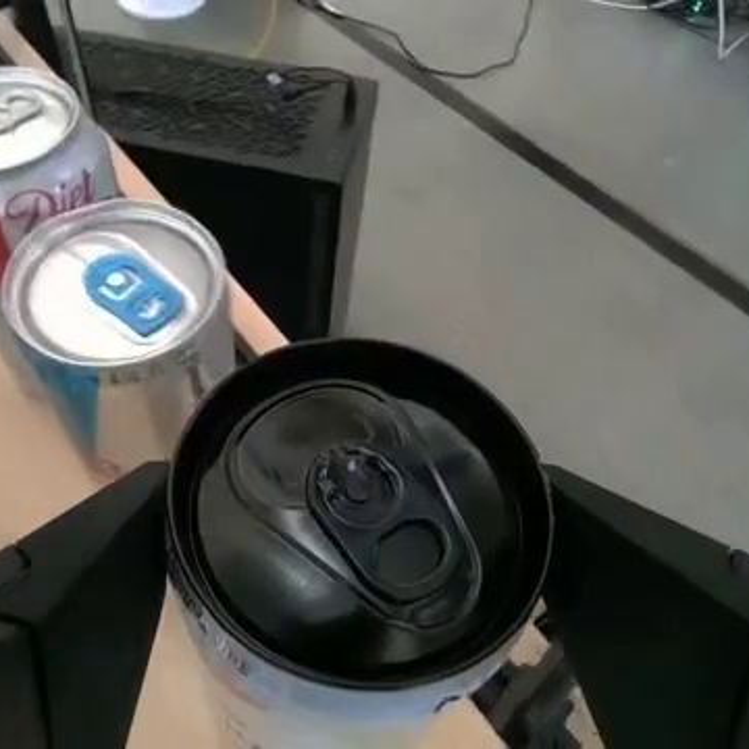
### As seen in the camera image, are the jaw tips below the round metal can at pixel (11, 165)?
Yes.

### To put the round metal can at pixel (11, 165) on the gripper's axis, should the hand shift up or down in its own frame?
Up.

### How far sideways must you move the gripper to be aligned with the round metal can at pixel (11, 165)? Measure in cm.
Left: 9.5 cm.

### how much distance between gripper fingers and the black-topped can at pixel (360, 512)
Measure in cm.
~1.4 cm.

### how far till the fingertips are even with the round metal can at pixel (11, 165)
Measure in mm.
~119 mm.

